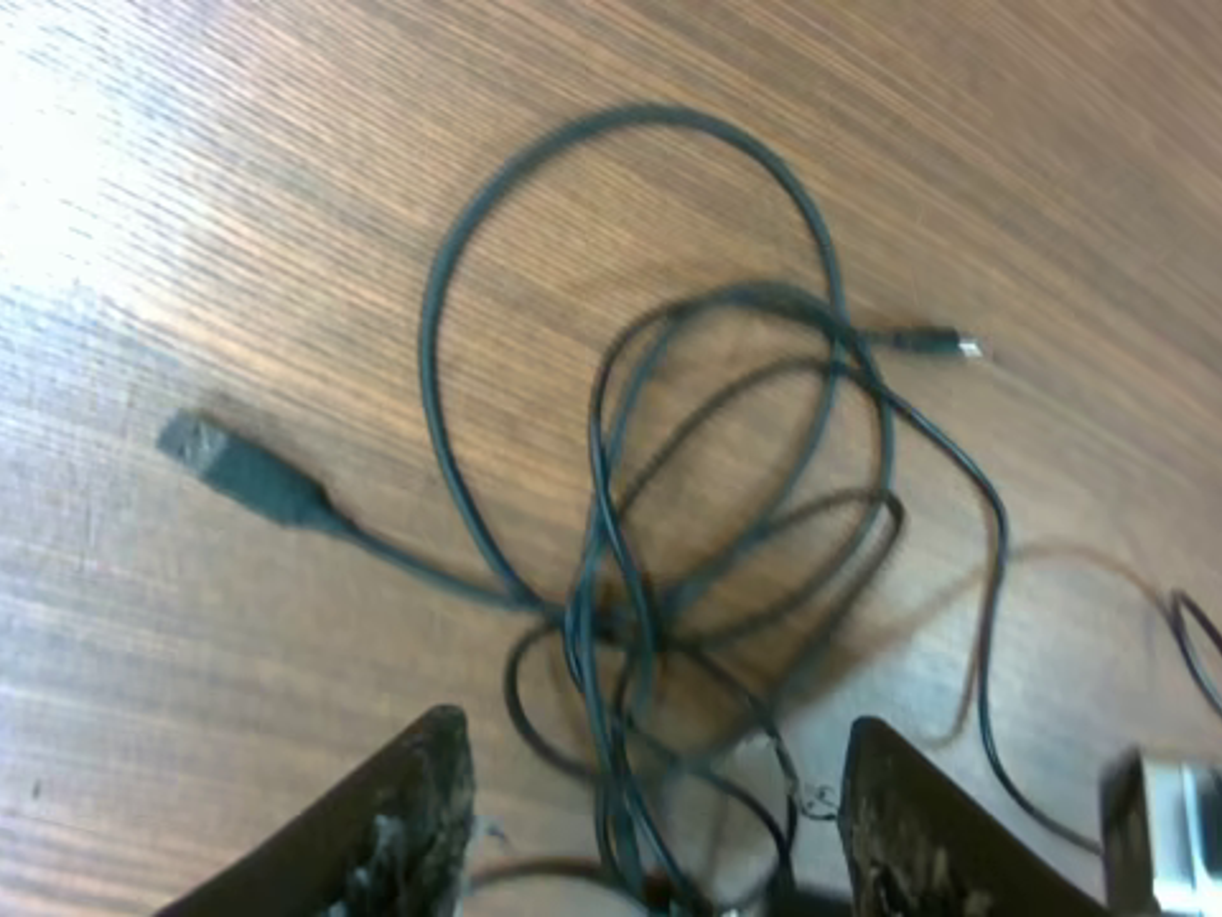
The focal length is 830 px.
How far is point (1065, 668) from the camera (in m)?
0.32
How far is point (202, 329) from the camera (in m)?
0.21
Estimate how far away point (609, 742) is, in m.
0.26
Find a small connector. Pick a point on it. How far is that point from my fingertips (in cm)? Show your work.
Where the fingertips would meet: at (660, 753), depth ≈ 9.5 cm
Small connector: at (235, 462), depth ≈ 20.6 cm
Ahead = object depth − fingertip depth = 20.6 − 9.5 = 11.1 cm
Right of the fingertips ≈ -10.7 cm
Down from the fingertips ≈ -3.3 cm
Distance = √(ahead² + right² + down²) = √(11.1² + (-10.7)² + (-3.3)²) = 15.8 cm
